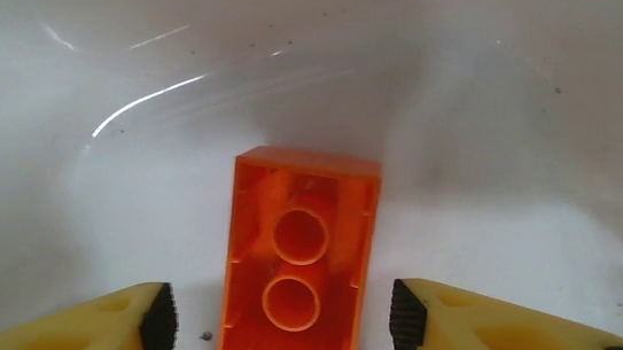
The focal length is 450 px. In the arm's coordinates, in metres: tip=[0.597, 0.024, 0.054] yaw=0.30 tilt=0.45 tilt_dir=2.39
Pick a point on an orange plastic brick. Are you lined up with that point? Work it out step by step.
Orange plastic brick: pixel (304, 205)
Going straight down, the gripper lands at: (291, 288)
Error right in the picture ≈ 0.003 m
Error up in the picture ≈ 0.019 m
Picture right, in the arm's axes = (cos(yaw), sin(yaw)) = (cos(0.30), sin(0.30)) = (0.955, 0.296)
Picture up, in the arm's axes = (-sin(yaw), cos(yaw)) = (-0.296, 0.955)
Move = error right · picture right + error up · picture up = 0.003 · (0.955, 0.296) + 0.019 · (-0.296, 0.955) = (-0.003, 0.019) m
New position = tip + move = (0.597, 0.024) + (-0.003, 0.019) = (0.594, 0.043) m
Distance to move = √((-0.003)² + 0.019²) = 0.019 m
Lined up (within 0.02 m)? 0.019 < 0.02, so yes
